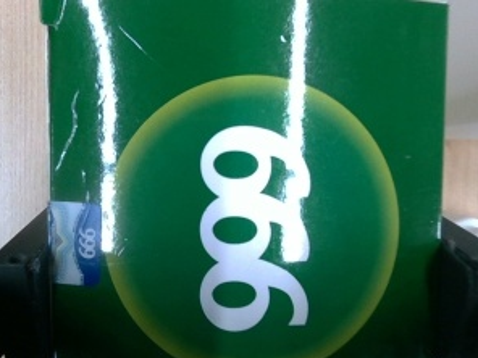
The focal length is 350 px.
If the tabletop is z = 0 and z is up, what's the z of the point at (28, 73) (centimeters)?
about 0.0 cm
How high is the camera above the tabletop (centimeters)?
about 17.8 cm
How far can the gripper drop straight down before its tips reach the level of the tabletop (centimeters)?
about 6.8 cm
